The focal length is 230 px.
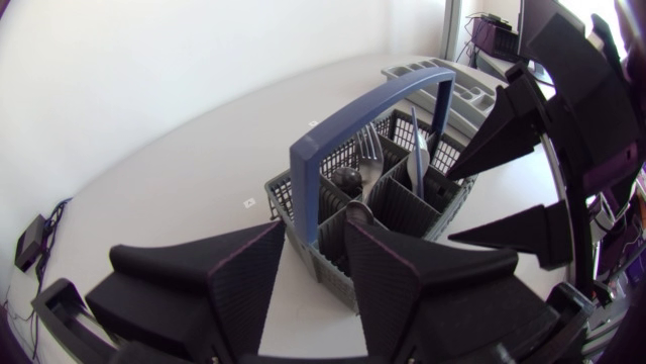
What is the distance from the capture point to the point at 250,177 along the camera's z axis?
40.3cm

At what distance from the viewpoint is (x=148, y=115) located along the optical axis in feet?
1.629

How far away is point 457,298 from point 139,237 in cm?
45.9

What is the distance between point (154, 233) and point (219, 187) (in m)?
0.152

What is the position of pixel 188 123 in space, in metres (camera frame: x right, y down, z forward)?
(-0.352, -0.116, 0.568)

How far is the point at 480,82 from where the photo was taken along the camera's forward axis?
538 millimetres

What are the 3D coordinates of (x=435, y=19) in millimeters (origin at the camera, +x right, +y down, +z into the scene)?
(699, -833, 981)

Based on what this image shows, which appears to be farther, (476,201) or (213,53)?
(213,53)

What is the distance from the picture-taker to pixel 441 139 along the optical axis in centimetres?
26.8

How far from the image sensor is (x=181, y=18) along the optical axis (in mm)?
415

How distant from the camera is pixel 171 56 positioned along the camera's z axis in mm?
456

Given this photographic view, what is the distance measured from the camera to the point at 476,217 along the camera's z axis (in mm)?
294

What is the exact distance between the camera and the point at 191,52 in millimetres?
485

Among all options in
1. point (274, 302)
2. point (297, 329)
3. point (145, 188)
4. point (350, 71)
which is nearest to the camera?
point (297, 329)

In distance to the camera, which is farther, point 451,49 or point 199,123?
point 451,49

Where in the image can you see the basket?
(389, 207)

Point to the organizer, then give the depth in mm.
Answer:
(466, 95), 500 mm

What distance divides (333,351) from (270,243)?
20.9 centimetres

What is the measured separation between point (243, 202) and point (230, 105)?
14.23 inches
